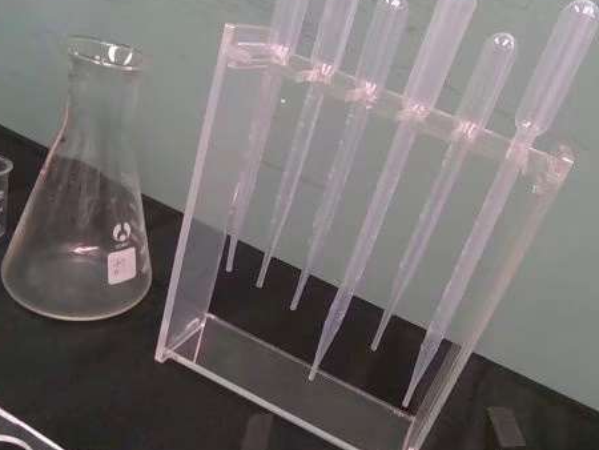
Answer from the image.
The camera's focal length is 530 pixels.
Prompt: How far does the camera sit from pixel (292, 236)?
Response: 0.73 m

Prompt: I want the depth gap: how far behind pixel (171, 260) is pixel (590, 119)?
Response: 0.13 m

Prompt: Give an estimate of the distance between pixel (590, 119) and pixel (171, 260).
Response: 0.45 m

Prompt: Hey, which is nearer the camera, pixel (184, 417) or pixel (151, 104)?
Response: pixel (184, 417)

Prompt: How much more depth does pixel (147, 144) have than pixel (533, 422)?
Response: 0.47 m

Prompt: Pixel (533, 422) from pixel (292, 236), distance?
Response: 0.44 m

